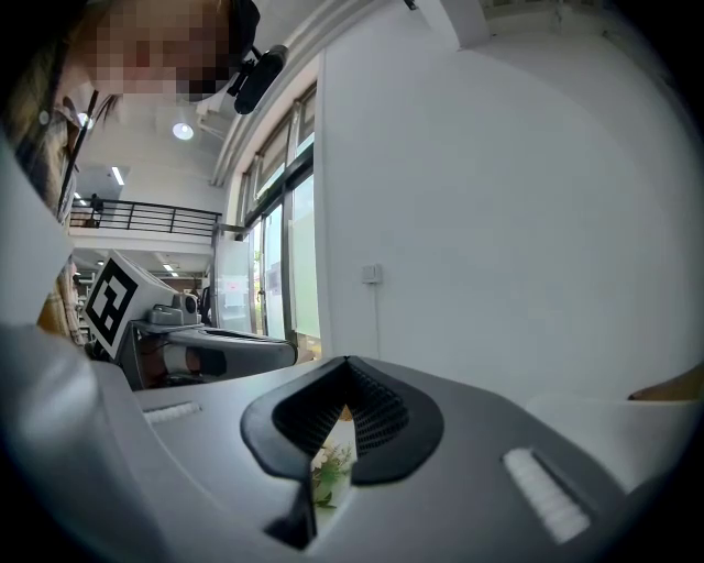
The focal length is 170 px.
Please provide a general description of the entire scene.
The photo is a wide-angle view from a gripper inside a bright room with a large white wall and tall windows. A grey device with black ridged fingers fills the foreground, and another grey device bearing a black-and-white marker is on the left. A person whose face is blurred leans in at the upper left, and a balcony with a dark railing is visible in the background.

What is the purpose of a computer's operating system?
It manages the computer's hardware and allows other programs to run.

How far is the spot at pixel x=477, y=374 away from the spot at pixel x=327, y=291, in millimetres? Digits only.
828

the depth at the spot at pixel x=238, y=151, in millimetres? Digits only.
3372

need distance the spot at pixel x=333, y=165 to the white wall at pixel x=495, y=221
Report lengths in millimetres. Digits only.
962

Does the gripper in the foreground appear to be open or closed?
Closed or nearly closed

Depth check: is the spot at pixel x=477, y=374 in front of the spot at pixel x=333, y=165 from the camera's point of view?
Yes

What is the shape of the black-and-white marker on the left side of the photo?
Square, seen at a tilt

